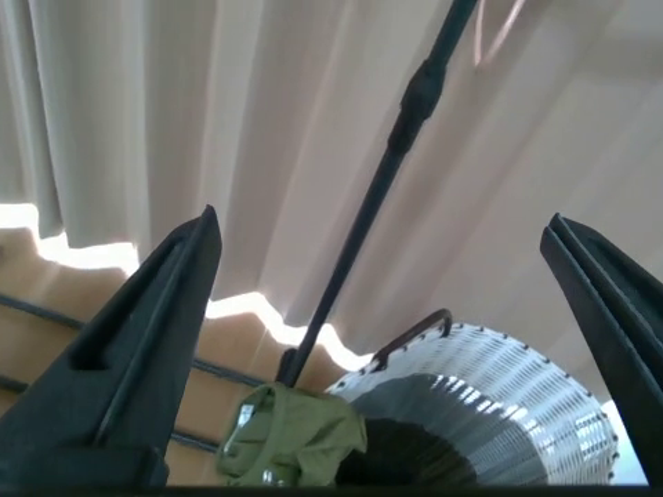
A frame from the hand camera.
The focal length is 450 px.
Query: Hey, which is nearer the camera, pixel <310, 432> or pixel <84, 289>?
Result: Pixel <310, 432>.
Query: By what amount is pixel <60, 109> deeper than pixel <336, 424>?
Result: 0.347 metres.
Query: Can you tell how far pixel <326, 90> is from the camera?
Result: 0.750 metres.
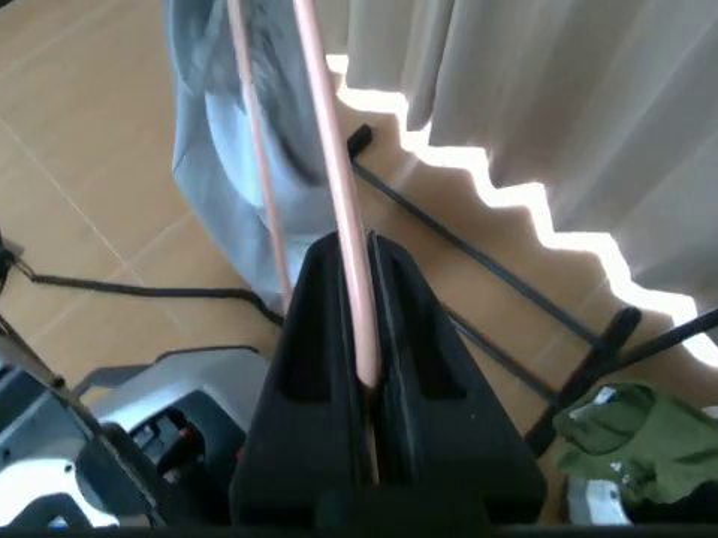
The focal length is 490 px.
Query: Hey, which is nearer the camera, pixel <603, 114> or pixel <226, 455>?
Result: Pixel <226, 455>.
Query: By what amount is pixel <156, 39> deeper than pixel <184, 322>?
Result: 0.270 metres.
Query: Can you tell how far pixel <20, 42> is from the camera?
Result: 1.352 metres.
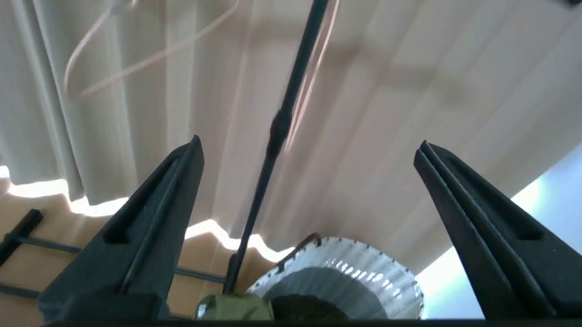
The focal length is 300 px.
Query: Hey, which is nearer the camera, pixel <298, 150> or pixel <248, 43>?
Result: Pixel <248, 43>.
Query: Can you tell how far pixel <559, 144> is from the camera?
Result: 0.734 metres.
